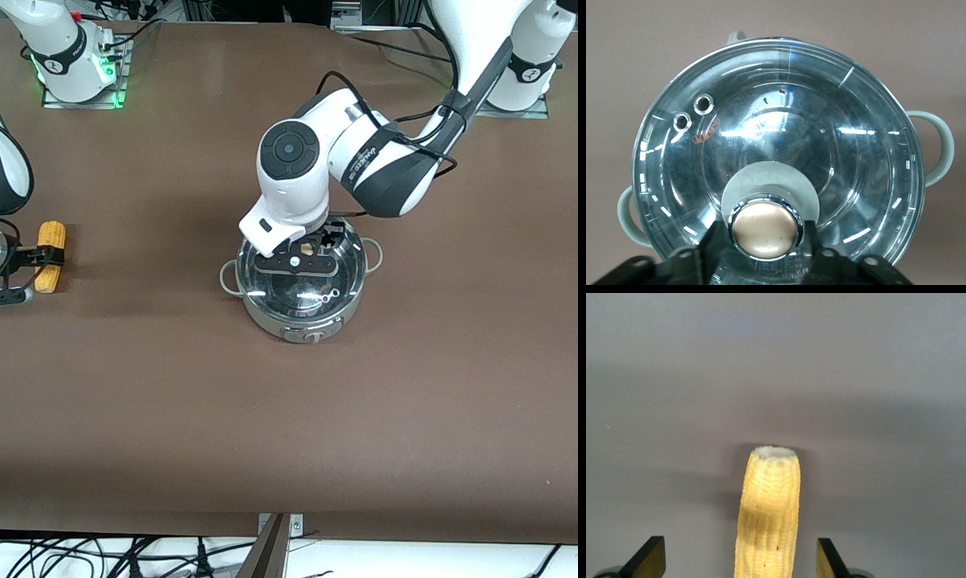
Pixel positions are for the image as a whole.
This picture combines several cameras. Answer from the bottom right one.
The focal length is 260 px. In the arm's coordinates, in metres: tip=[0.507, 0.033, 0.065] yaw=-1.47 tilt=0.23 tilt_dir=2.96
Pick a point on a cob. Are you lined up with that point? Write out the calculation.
Cob: pixel (767, 525)
Going straight down, the gripper lands at: (747, 519)
Offset right in the picture ≈ 0.014 m
Offset up in the picture ≈ -0.002 m
Picture right, in the arm's axes = (cos(yaw), sin(yaw)) = (cos(-1.47), sin(-1.47)) = (0.101, -0.995)
Picture up, in the arm's axes = (-sin(yaw), cos(yaw)) = (0.995, 0.101)
Move = offset right × picture right + offset up × picture up = 0.014 × (0.101, -0.995) + (-0.002) × (0.995, 0.101) = (-0.001, -0.014) m
Target = tip + move = (0.507, 0.033) + (-0.001, -0.014) = (0.506, 0.019) m
Length of the move = √((-0.001)² + (-0.014)²) = 0.014 m
Lined up (within 0.02 m)? 0.014 < 0.02, so yes
